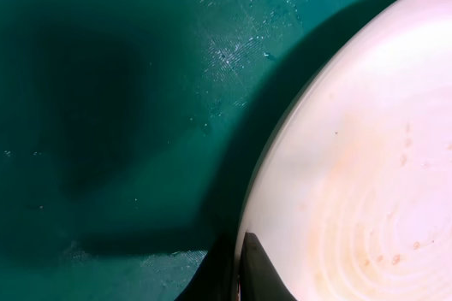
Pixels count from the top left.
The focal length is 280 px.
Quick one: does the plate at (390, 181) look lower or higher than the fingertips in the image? higher
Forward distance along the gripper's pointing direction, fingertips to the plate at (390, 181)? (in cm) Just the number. 2.4
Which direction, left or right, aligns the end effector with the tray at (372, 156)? right
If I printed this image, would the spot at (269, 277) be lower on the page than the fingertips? yes
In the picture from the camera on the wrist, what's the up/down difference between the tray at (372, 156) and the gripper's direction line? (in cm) 2.3 up
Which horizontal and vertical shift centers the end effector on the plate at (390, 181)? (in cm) 6.3 right, 1.1 up
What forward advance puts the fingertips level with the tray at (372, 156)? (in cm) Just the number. 2.3
